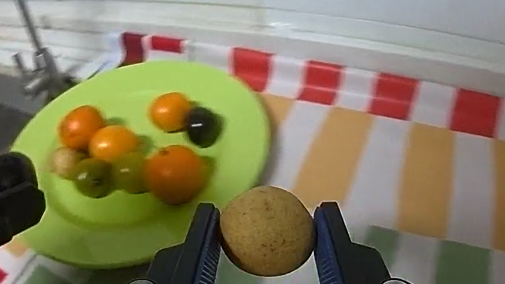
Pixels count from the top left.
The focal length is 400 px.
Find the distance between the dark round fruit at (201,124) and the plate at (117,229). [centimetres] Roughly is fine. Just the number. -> 10
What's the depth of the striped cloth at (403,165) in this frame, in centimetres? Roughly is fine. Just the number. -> 28
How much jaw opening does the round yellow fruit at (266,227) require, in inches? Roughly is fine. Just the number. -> 1
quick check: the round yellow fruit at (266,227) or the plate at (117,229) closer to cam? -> round yellow fruit
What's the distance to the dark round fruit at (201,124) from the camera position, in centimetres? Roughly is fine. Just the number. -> 30
